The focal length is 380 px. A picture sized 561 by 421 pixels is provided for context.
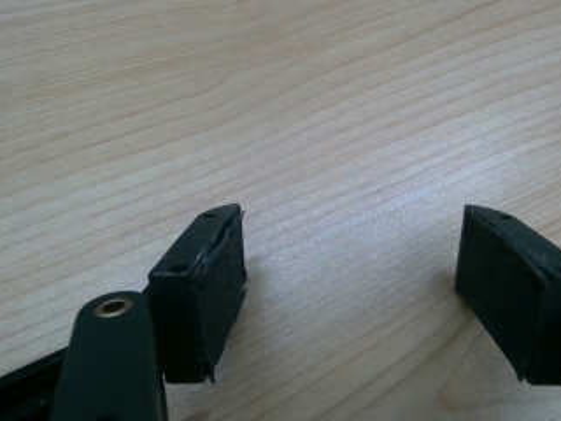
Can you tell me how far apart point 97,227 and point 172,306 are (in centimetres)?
6.5

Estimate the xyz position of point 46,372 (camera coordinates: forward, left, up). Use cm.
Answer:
(6.5, 3.8, -2.7)

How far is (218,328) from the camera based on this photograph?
0.077 metres

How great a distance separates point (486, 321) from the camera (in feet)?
0.267

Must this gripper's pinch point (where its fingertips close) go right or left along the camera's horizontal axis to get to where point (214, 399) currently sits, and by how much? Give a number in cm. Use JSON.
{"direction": "left", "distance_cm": 3.5}

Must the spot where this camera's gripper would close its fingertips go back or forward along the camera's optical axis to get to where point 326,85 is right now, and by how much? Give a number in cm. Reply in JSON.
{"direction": "forward", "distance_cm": 3.3}

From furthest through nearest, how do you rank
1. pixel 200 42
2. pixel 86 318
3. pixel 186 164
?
pixel 200 42 → pixel 186 164 → pixel 86 318

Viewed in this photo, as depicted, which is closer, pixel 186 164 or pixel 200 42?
pixel 186 164

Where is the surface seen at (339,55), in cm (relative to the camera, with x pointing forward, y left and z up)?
(15.4, -2.4, 6.3)

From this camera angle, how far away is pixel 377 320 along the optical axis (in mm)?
100

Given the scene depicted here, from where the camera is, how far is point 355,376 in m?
0.093

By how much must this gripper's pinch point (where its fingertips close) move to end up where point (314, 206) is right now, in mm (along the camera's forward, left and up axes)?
(7, 9, 9)

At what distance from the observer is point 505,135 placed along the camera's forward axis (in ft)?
0.417

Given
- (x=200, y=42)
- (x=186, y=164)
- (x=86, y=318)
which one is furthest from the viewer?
(x=200, y=42)

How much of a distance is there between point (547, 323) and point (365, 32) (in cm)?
13.8

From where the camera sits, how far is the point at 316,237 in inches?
4.45

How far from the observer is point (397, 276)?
105 mm

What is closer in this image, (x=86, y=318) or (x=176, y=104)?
(x=86, y=318)

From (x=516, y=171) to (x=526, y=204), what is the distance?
0.043 ft

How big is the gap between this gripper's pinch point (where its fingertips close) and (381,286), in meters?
0.018

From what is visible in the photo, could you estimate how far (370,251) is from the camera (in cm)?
11.0

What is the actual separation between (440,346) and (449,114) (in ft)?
0.272

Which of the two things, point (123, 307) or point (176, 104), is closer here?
point (123, 307)

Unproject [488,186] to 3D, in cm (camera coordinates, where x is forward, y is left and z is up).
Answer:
(11.7, -6.7, 0.8)

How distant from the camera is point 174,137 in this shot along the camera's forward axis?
0.449 ft

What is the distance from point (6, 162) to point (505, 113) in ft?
0.577

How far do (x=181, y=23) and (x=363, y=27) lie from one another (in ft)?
0.262
